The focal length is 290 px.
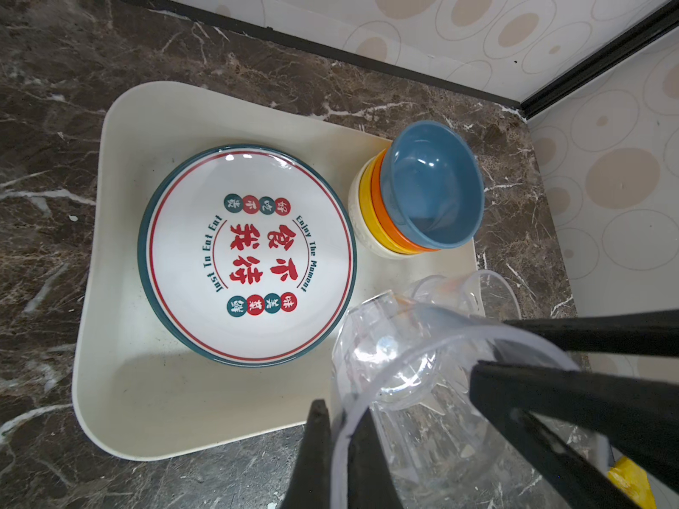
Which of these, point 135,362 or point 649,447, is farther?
point 135,362

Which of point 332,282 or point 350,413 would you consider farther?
point 332,282

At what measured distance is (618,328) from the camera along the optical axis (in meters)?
0.094

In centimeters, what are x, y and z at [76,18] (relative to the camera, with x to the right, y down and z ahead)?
(-25.4, -21.4, 27.5)

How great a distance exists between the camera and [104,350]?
20.5 centimetres

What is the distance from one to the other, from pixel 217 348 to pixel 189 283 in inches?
2.29

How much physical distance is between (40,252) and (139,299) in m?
0.080

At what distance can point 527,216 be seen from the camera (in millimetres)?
543

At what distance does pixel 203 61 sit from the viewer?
1.059 feet

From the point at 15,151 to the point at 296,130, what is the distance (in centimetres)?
23.3

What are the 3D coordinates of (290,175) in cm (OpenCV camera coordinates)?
(-5.2, -7.9, 30.7)

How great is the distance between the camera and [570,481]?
8.4cm

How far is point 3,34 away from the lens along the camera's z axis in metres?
0.248

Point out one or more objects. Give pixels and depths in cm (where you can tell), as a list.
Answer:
- white bin [145,396]: 23.6 cm
- printed plate [247,251]: 28.1 cm
- clear cup [397,353]

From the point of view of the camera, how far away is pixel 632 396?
0.069m

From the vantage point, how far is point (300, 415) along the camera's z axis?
231 millimetres

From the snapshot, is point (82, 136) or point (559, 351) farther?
point (82, 136)

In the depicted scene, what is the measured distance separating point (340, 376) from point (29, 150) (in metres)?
0.322
